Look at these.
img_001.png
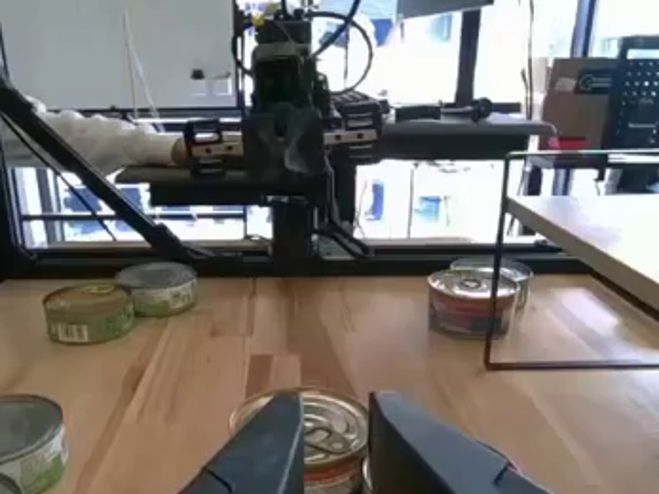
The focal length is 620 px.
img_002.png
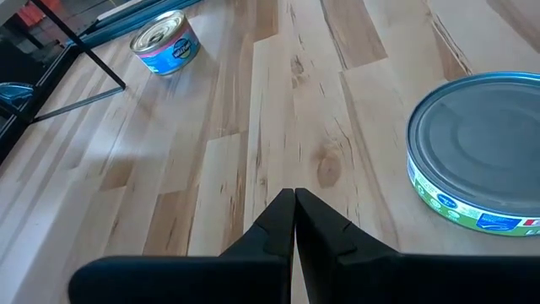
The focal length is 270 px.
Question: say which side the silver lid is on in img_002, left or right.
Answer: Right.

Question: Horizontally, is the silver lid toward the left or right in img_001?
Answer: Left.

